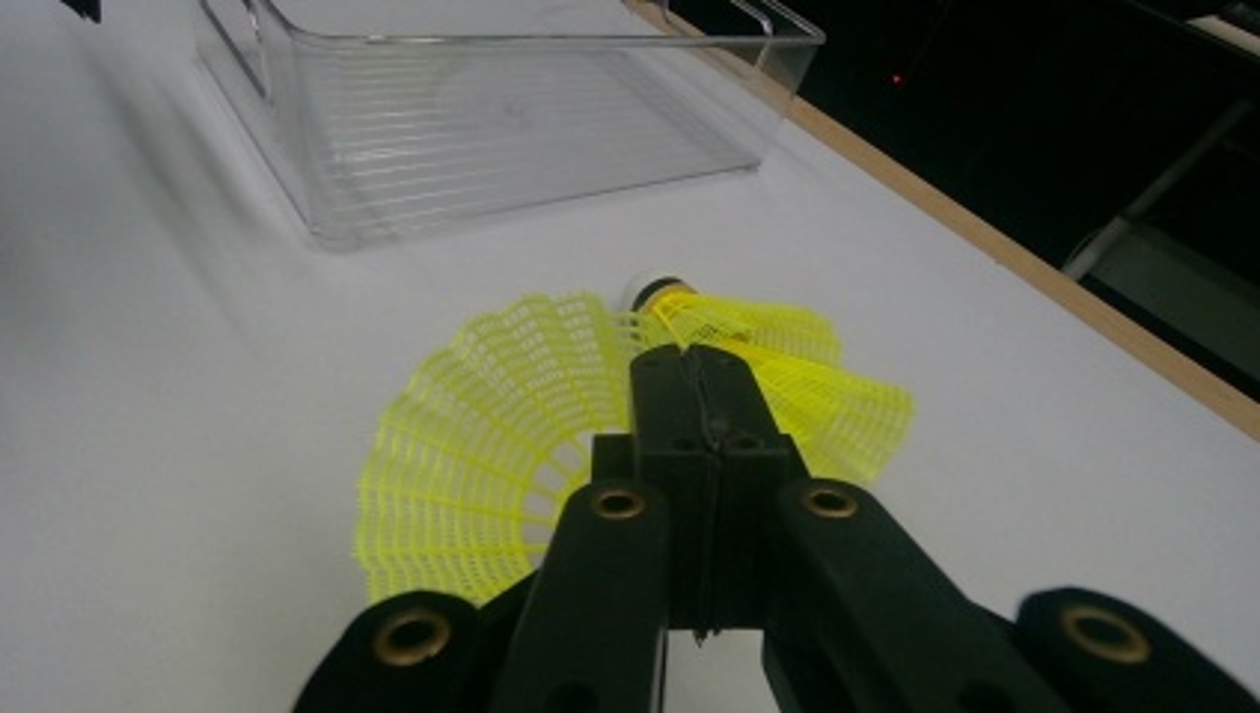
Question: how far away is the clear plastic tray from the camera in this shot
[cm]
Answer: 21.0 centimetres

